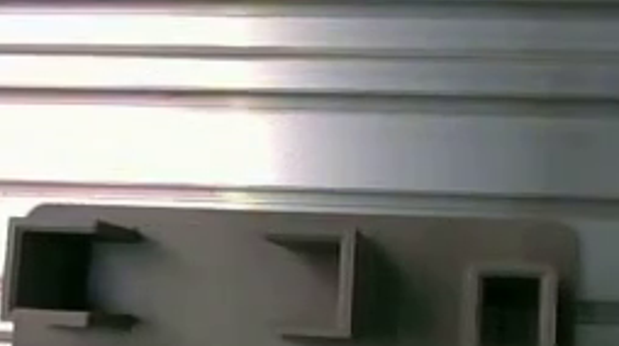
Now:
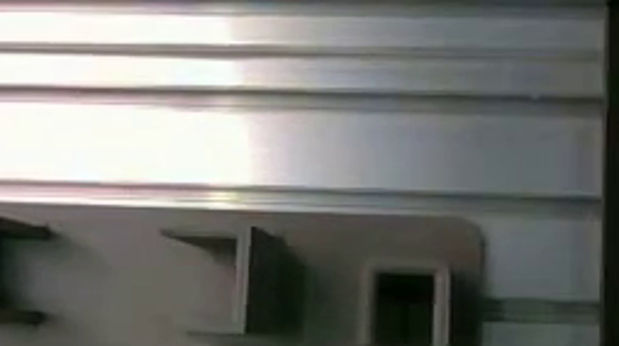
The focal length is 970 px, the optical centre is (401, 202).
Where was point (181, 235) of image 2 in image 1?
[282, 238]
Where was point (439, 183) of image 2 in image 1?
[534, 186]
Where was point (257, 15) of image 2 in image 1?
[346, 18]
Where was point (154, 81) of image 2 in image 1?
[243, 84]
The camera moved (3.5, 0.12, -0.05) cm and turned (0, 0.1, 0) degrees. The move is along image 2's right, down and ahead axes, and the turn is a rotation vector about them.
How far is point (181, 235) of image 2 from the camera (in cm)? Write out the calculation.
In image 1: (282, 238)
Lens distortion: small
Corrected for the turn = (282, 238) rotated by (0, -0.1, 0) degrees = (280, 238)
Parallax in x = 280 - 181 = 99 px
Pixels from centre = 280 - 401 = -121 px
Depth = (focal length * move right - pixels from centre * move ahead) / parallax = (970 * 3.5 - (-121) * (-0.05)) / 99 = (3395 - 6.05) / 99 = 3388.95 / 99 = 34.2 cm
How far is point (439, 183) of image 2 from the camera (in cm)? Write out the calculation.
In image 1: (534, 186)
Lens distortion: small
Corrected for the turn = (534, 186) rotated by (0, -0.1, 0) degrees = (532, 186)
Parallax in x = 532 - 439 = 93 px
Pixels from centre = 532 - 401 = 131 px
Depth = (focal length * move right - pixels from centre * move ahead) / parallax = (970 * 3.5 - 131 * (-0.05)) / 93 = (3395 - (-6.55)) / 93 = 3401.55 / 93 = 36.6 cm
